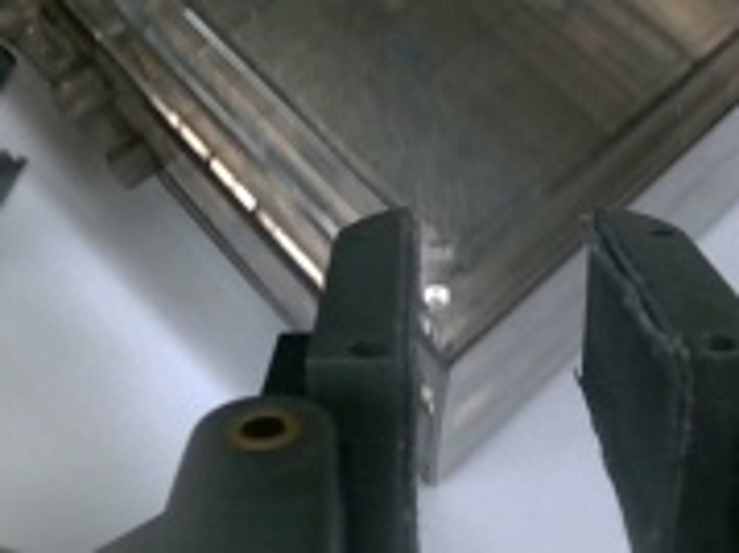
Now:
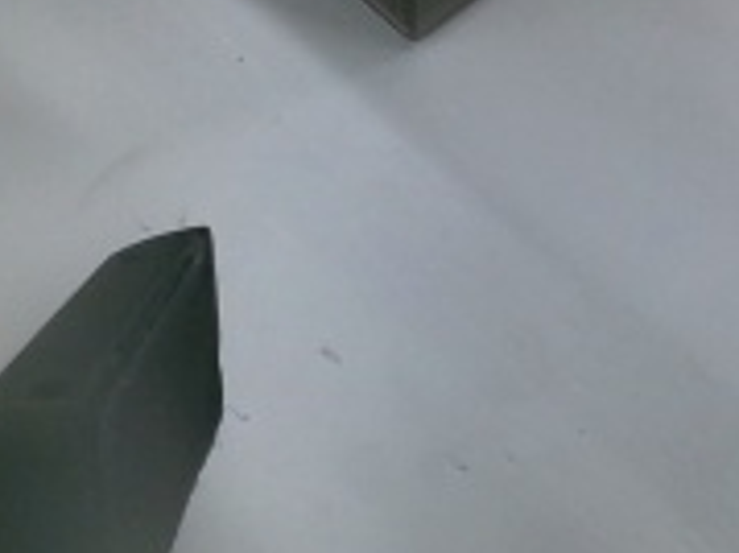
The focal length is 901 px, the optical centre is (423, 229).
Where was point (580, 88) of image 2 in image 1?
[614, 541]
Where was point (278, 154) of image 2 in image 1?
out of view
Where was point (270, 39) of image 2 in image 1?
hidden
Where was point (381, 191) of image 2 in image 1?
out of view
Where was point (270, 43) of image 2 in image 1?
hidden
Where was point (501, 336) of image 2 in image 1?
out of view
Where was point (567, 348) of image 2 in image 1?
out of view
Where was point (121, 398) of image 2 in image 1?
on the gripper
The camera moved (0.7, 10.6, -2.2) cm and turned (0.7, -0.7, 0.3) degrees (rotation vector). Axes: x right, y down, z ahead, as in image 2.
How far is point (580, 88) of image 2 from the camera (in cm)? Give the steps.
In image 1: (614, 541)
Lens distortion: small
With the camera's turn undone = (614, 541) rotated by (-0.7, 0.7, -0.3) degrees = (628, 553)
Shift in y = 553 - 88 = 465 px
Pixels from centre = 553 - 229 = 324 px
Depth = (focal length * move down - pixels from centre * move ahead) / shift = (901 * 10.6 - 324 * (-2.2)) / 465 = (9550.6 - (-712.8)) / 465 = 10263.4 / 465 = 22.1 cm
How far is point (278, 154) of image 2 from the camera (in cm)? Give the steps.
In image 1: out of view, so can't triangulate
Depth by eye ≈ 21.4 cm
